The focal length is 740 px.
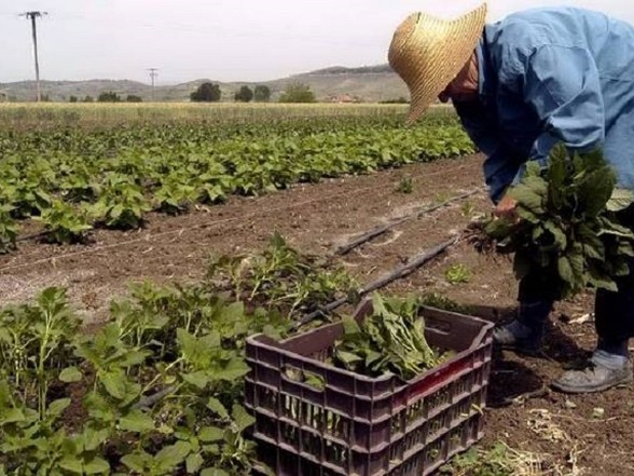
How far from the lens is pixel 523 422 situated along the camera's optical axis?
3.22 metres

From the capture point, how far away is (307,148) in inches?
458

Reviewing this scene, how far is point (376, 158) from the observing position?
1274 cm

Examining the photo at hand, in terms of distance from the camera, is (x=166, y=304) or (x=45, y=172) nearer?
(x=166, y=304)

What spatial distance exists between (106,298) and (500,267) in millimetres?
2979

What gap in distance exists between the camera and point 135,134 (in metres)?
20.0

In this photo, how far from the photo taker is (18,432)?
238cm

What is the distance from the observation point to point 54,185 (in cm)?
842

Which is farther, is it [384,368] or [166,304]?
[166,304]

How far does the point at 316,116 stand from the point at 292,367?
131ft

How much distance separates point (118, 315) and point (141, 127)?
22.4m

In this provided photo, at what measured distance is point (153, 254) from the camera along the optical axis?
244 inches

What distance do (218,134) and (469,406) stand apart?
19021mm

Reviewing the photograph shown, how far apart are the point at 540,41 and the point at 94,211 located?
17.1 feet

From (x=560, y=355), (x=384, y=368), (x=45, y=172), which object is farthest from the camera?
(x=45, y=172)

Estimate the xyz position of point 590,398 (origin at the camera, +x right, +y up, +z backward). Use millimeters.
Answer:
(1304, -767, -3463)

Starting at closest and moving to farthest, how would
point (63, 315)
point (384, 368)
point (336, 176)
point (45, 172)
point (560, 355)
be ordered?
point (384, 368) < point (63, 315) < point (560, 355) < point (45, 172) < point (336, 176)

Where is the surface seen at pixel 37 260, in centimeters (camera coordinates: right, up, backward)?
(-228, -18, -609)

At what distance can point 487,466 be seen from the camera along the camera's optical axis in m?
2.81

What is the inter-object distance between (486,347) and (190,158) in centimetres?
746

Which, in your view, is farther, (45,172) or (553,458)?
(45,172)

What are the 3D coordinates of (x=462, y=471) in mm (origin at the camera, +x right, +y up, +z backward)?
(551, -886, -2778)

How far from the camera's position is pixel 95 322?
4.55m
